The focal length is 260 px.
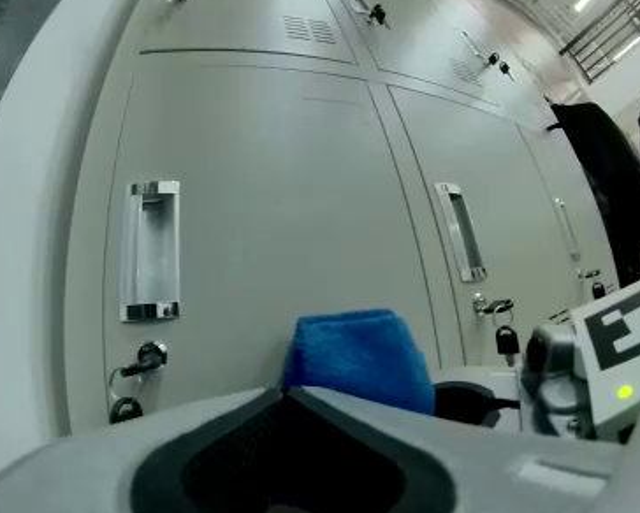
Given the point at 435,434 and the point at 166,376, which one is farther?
the point at 166,376

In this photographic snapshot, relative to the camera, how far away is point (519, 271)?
28.7 centimetres

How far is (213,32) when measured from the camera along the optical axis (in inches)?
9.79

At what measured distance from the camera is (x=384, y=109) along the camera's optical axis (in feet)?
0.94

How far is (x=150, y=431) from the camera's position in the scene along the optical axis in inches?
2.37

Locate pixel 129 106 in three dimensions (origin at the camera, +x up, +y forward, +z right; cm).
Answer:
(14.4, 19.1, -17.3)

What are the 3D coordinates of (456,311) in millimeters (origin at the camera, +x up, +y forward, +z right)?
(-51, 237, 129)

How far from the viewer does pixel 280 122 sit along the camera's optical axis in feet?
0.77

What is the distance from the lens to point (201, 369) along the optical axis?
0.16 metres

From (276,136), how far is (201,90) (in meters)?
0.09

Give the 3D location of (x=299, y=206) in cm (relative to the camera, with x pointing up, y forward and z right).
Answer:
(4.1, 21.5, -1.6)

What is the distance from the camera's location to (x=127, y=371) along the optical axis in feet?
0.43

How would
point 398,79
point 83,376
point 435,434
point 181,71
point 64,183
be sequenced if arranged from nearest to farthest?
point 435,434
point 83,376
point 64,183
point 181,71
point 398,79

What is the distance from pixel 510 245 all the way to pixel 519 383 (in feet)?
0.74

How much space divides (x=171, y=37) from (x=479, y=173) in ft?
1.33

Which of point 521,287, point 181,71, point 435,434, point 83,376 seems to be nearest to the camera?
point 435,434

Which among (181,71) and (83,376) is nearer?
(83,376)

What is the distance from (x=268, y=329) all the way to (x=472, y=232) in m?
0.23

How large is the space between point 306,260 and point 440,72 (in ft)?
1.29

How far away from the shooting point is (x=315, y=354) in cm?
13.0

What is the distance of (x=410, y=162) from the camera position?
0.891 ft

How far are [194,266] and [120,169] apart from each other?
106 millimetres

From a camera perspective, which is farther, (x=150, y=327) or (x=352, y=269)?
(x=352, y=269)
